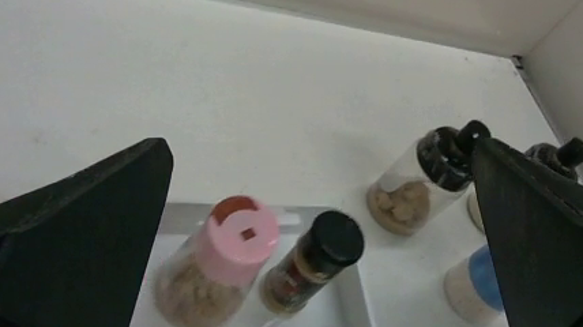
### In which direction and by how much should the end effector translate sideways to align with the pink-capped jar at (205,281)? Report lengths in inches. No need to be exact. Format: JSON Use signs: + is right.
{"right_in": -3}

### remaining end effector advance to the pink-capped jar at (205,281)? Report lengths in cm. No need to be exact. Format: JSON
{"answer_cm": 4}

